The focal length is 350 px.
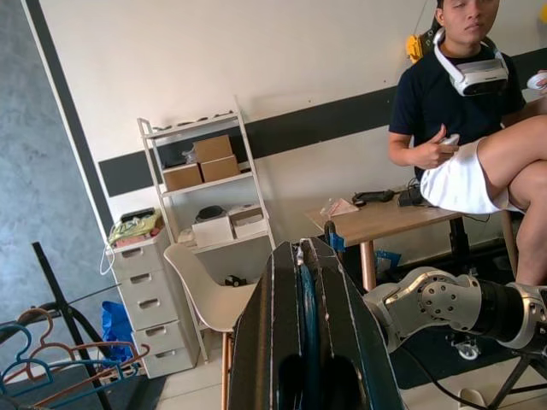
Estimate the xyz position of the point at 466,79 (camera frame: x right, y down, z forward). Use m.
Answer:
(0.528, -0.344, 0.969)

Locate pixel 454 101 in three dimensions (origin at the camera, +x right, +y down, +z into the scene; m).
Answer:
(0.538, -0.310, 1.056)

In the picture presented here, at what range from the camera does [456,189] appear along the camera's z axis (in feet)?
3.366

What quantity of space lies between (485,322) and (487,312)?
0.037ft

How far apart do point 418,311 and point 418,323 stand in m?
0.012

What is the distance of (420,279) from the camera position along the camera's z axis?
34.4cm

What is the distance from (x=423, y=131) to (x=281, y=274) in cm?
117.1

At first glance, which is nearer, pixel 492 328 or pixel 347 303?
pixel 347 303

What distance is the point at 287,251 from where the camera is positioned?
0.095 meters

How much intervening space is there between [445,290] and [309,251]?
298 mm

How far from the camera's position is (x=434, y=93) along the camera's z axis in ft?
3.483

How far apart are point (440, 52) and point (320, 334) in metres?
1.167

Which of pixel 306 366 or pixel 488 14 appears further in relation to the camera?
pixel 488 14

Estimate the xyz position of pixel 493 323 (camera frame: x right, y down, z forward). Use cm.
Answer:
(21.0, 11.8, 33.6)

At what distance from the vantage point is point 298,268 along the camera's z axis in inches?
3.45

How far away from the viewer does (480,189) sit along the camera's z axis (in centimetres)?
97.9

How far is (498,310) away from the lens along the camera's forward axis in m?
0.333

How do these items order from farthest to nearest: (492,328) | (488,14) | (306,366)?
(488,14), (492,328), (306,366)

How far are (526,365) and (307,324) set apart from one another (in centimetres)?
120.9

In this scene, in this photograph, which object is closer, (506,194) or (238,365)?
(238,365)

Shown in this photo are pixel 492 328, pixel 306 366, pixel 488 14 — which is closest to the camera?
pixel 306 366

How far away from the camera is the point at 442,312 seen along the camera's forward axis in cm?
33.8

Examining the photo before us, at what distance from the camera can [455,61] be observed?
1014 millimetres
